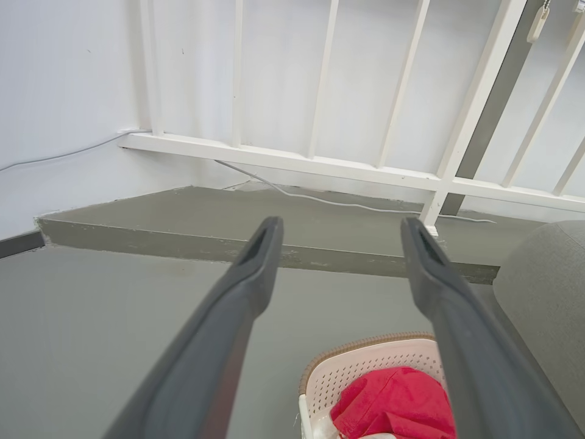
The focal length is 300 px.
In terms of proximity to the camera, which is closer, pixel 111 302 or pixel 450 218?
pixel 111 302

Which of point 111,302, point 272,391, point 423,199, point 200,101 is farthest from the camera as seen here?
point 423,199

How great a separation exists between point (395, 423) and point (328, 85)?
86.5cm

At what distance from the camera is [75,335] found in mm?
597

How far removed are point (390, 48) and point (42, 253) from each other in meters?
1.068

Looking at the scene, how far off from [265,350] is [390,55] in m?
0.868

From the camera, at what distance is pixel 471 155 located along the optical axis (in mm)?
936

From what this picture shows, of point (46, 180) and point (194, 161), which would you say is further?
point (194, 161)

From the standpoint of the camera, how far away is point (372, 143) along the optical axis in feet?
3.285

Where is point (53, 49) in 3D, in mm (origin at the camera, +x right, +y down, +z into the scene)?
(-459, -328, 597)

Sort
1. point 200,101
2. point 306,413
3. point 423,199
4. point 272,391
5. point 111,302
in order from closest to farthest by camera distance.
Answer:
1. point 306,413
2. point 272,391
3. point 111,302
4. point 200,101
5. point 423,199

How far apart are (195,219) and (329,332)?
450 millimetres

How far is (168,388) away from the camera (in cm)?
6.0

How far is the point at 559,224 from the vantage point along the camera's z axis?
53.1 centimetres

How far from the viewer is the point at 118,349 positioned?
1.911 feet

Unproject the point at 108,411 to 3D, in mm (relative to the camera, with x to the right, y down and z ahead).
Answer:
(-285, 298, 493)

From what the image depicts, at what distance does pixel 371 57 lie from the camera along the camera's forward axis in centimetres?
86.0

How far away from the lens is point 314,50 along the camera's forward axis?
0.857 meters

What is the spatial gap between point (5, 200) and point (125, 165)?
0.807 ft

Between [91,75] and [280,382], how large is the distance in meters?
0.731

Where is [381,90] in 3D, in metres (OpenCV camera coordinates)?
(0.283, -0.411, 0.908)

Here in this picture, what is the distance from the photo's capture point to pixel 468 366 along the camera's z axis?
57 millimetres

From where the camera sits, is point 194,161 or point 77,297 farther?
point 194,161
